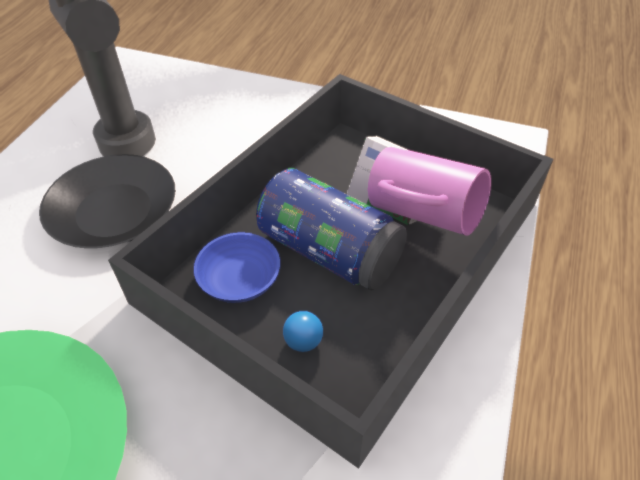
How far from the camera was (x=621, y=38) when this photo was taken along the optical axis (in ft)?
8.212

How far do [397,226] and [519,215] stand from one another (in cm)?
14.9

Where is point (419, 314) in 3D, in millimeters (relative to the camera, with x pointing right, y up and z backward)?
(105, -79, -598)

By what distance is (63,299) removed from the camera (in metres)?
0.618

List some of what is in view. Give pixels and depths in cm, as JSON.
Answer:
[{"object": "plate", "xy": [106, 201], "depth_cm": 71.1}, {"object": "bowl", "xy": [237, 267], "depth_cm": 63.6}]

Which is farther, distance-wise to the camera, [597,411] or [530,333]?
[530,333]

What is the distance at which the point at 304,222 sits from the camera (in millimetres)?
592

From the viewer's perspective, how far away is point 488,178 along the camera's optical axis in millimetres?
581

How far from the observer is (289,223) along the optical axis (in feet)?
1.971

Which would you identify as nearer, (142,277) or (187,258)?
(142,277)

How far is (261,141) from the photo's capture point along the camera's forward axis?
0.675 meters

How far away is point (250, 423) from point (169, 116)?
0.493 m

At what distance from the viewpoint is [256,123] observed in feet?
2.687

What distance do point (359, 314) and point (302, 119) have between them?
0.890 feet

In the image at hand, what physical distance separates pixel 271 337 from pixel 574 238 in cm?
143.0

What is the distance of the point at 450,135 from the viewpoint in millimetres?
707

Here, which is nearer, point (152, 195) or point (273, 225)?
point (273, 225)

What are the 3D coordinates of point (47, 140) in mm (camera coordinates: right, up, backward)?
(-384, 140, -797)
